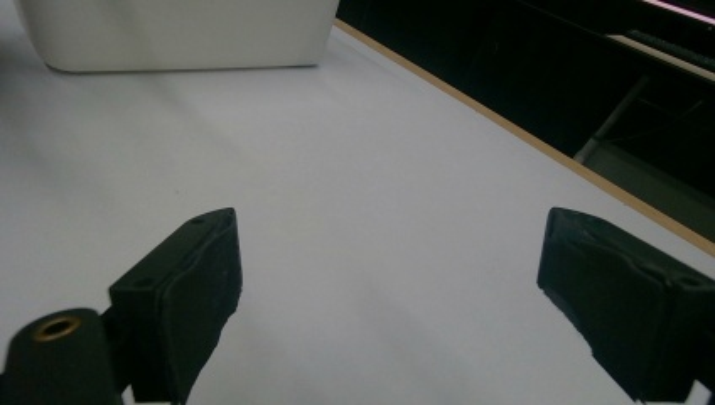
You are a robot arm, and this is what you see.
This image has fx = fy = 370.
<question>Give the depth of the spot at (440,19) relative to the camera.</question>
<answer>141.1 centimeters, roughly.</answer>
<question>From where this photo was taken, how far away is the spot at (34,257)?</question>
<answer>About 16.6 centimeters from the camera.</answer>
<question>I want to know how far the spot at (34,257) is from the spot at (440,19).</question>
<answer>About 151.9 centimeters apart.</answer>
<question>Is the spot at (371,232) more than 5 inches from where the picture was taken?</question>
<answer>Yes</answer>
